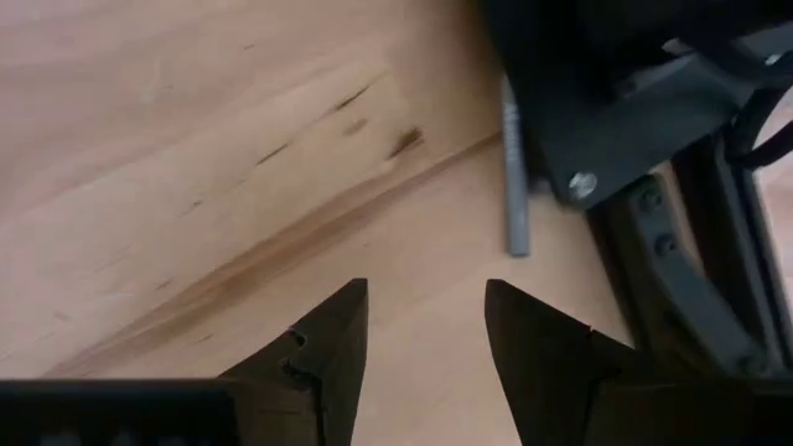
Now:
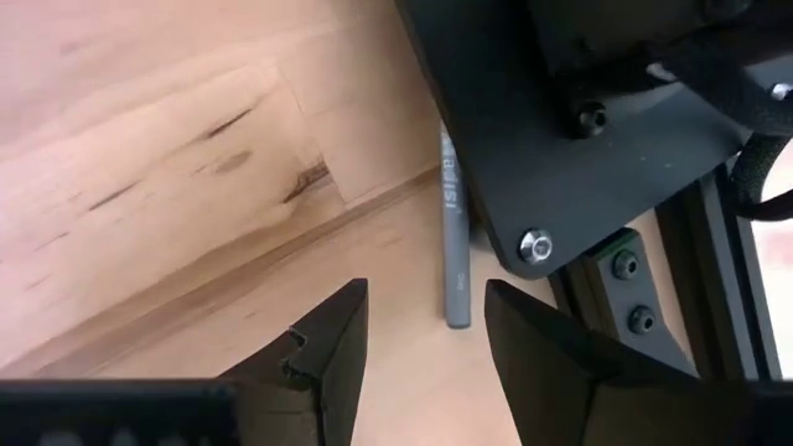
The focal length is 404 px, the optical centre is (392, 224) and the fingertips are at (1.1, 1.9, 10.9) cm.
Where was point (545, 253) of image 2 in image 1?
[591, 187]
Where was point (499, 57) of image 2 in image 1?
[552, 41]
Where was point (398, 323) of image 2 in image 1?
[468, 253]
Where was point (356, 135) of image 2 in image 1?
[445, 106]
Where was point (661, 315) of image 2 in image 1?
[681, 239]
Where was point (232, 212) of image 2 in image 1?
[353, 165]
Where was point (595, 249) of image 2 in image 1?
[627, 188]
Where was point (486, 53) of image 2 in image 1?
[542, 39]
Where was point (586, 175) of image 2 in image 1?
[619, 130]
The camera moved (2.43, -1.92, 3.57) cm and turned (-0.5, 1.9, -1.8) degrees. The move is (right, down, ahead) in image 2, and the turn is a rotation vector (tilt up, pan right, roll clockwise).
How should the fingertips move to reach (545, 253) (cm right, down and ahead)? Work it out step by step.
Same point in image 1: (591, 187)
Lens distortion: small
Corrected for the turn = (591, 187) rotated by (0.5, -1.9, 1.8) degrees = (576, 190)
Parallax in y = 190 - 253 = -63 px
Pixels from centre = 190 - 224 = -34 px
Depth = (focal length * move down - pixels from centre * move ahead) / parallax = (404 * (-1.92) - (-34) * 3.57) / (-63) = (-775.68 - (-121.38)) / (-63) = -654.3 / (-63) = 10.4 cm
Right of the camera = (x - centre x) * depth / focal length = (545 - 392) * 10.4 / 404 = 3.9 cm
Down from the camera = (y - centre y) * depth / focal length = (253 - 224) * 10.4 / 404 = 0.7 cm
From the fingertips = (right, down, depth) - fingertips = (3.9, 0.7, 10.4) - (1.1, 1.9, 10.9) = (2.8, -1.2, -0.5) cm
Is that point where the fingertips would close? maybe
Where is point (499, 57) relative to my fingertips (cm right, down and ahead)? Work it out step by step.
Same point in image 1: (552, 41)
Lens distortion: small
Corrected for the turn = (552, 41) rotated by (0.5, -1.9, 1.8) degrees = (543, 44)
Parallax in x = 543 - 499 = 44 px
Pixels from centre = 543 - 392 = 151 px
Depth = (focal length * move right - pixels from centre * move ahead) / parallax = (404 * 2.43 - 151 * 3.57) / 44 = (981.72 - 539.07) / 44 = 442.65 / 44 = 10.1 cm
Right of the camera = (x - centre x) * depth / focal length = (499 - 392) * 10.1 / 404 = 2.7 cm
Down from the camera = (y - centre y) * depth / focal length = (57 - 224) * 10.1 / 404 = -4.2 cm
From the fingertips = (right, down, depth) - fingertips = (2.7, -4.2, 10.1) - (1.1, 1.9, 10.9) = (1.6, -6.1, -0.8) cm
Is that point where the fingertips would close? no
